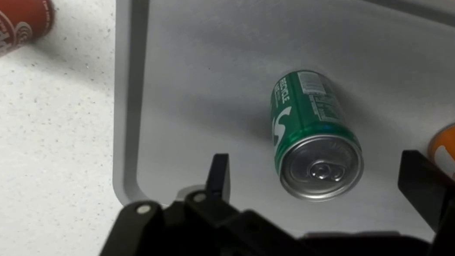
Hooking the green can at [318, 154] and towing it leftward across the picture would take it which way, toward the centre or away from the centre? Toward the centre
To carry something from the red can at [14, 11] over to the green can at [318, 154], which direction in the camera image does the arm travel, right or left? Right
